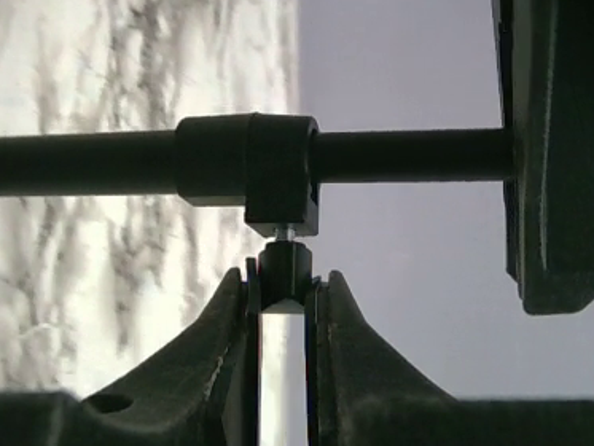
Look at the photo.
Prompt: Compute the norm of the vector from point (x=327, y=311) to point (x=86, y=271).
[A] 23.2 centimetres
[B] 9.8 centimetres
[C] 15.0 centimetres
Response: [A]

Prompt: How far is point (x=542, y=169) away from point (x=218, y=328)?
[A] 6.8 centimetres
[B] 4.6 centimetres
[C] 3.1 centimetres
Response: [A]

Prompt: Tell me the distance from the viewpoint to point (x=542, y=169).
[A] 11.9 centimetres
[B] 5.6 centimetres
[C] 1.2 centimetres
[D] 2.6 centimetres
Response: [A]

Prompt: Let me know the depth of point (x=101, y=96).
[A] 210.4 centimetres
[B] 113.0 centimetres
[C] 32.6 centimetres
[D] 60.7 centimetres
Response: [C]

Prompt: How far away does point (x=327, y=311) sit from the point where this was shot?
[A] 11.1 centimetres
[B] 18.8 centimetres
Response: [A]

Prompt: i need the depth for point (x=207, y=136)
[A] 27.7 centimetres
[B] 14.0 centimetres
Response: [B]

